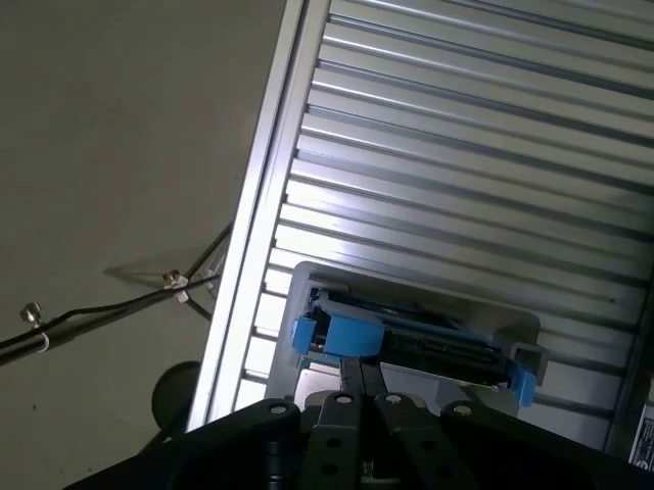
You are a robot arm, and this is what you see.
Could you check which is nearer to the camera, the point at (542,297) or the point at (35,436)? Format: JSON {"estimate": "point at (542,297)"}
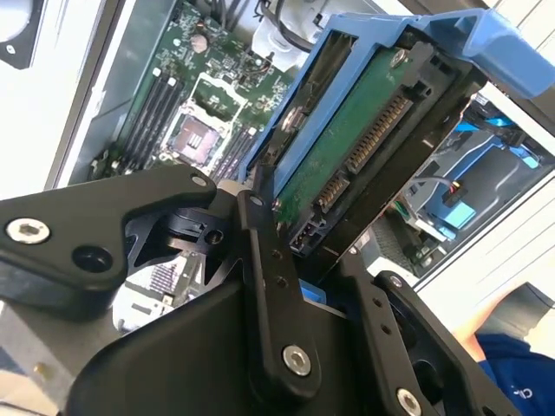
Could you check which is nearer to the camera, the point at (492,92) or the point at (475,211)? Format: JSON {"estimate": "point at (492,92)"}
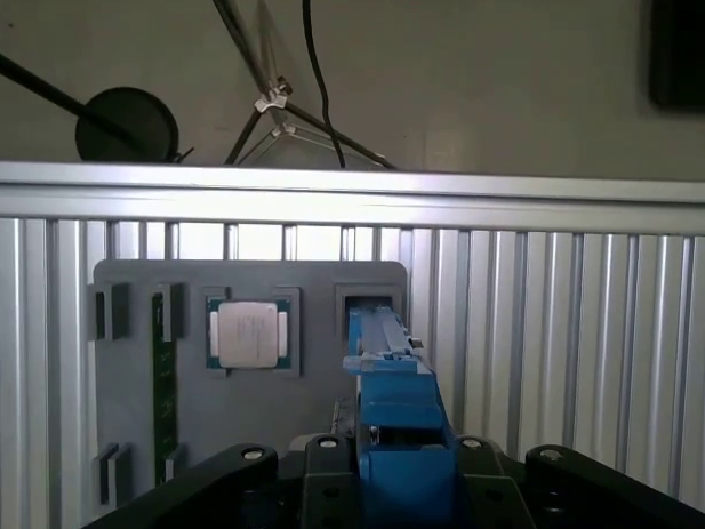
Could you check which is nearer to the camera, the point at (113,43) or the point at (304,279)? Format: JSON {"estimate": "point at (304,279)"}
